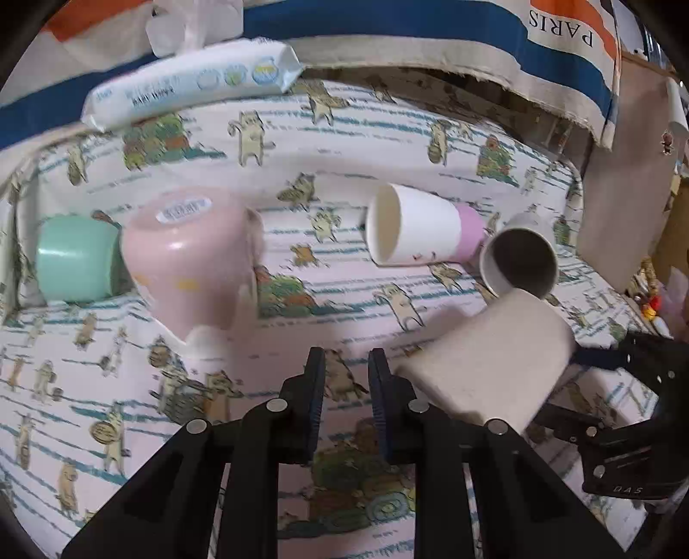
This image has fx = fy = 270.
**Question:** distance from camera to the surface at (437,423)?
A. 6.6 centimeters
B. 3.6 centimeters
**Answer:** A

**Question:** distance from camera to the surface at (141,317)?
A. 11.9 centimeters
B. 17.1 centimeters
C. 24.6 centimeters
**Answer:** B

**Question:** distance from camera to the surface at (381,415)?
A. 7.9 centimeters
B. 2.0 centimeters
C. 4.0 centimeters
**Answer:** A

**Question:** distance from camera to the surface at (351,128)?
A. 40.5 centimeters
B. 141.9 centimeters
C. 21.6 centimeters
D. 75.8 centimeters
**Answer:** C

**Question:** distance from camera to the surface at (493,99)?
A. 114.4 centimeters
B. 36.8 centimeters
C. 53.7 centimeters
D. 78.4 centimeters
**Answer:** B

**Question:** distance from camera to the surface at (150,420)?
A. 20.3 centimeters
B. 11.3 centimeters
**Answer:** B

